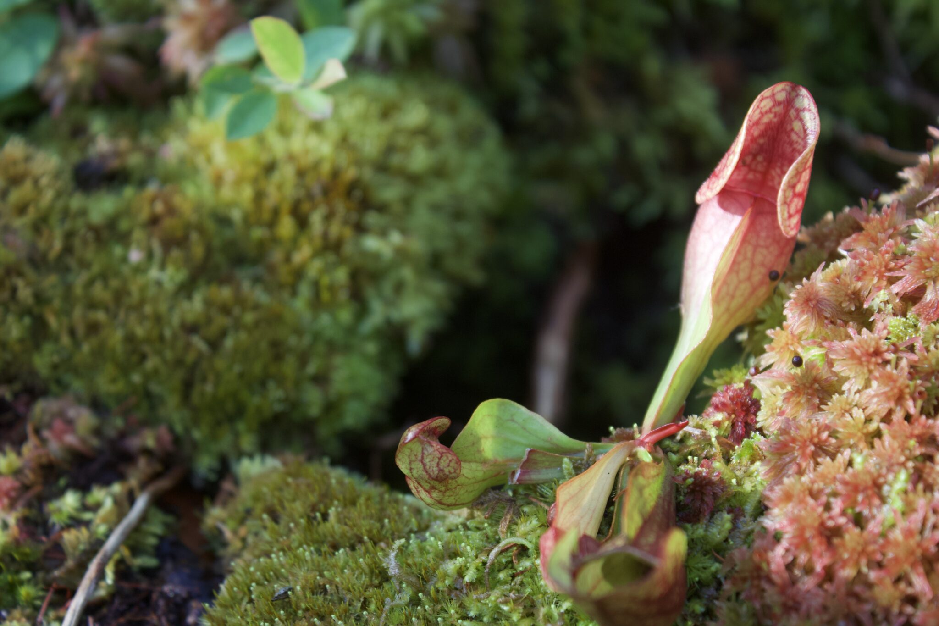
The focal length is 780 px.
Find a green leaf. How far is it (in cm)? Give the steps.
Position in the image: (483, 454)
Endpoints: (400, 468), (609, 445)
Apparent span = √((609 - 400)² + (468 - 445)²) = 210 px
True span ≈ 3.7 cm
Depth = focal length × true span / apparent span = 780 × 3.7 / 210 = 13.7 cm
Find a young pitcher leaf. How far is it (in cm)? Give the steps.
Position in the image: (740, 232)
Endpoints: (661, 423), (799, 85)
Apparent span = √((799 - 661)² + (423 - 85)²) = 365 px
True span ≈ 6.7 cm
Depth = focal length × true span / apparent span = 780 × 6.7 / 365 = 14.3 cm
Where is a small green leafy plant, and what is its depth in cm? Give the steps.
Position in the image: (273, 73)
Endpoints: (202, 103), (354, 41)
Apparent span = √((354 - 202)² + (103 - 41)²) = 164 px
True span ≈ 4.2 cm
Depth = focal length × true span / apparent span = 780 × 4.2 / 164 = 20.0 cm
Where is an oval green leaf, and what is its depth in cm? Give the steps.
Position in the image: (280, 48)
Endpoints: (261, 17), (299, 82)
Apparent span = √((299 - 261)² + (82 - 17)²) = 75 px
True span ≈ 1.8 cm
Depth = focal length × true span / apparent span = 780 × 1.8 / 75 = 18.7 cm
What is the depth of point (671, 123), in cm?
28.0
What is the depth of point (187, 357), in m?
0.185
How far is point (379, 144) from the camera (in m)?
0.220
